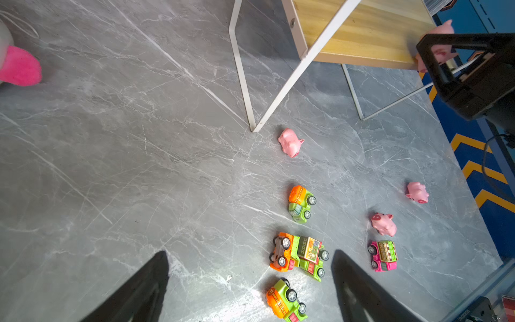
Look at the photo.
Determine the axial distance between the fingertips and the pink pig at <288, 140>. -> ~22.1 centimetres
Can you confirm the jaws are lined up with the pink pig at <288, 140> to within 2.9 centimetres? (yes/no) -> no
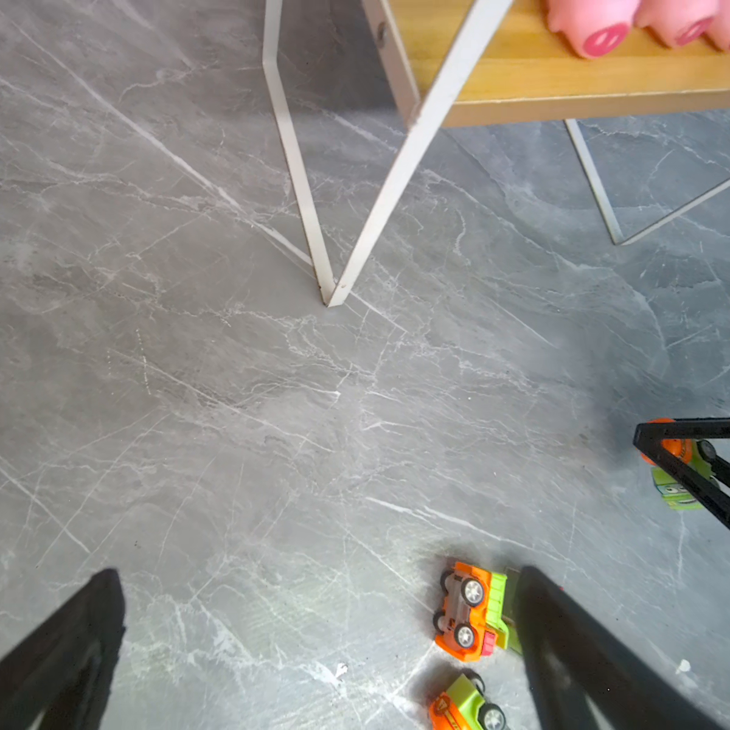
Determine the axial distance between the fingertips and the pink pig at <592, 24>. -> ~12.9 centimetres
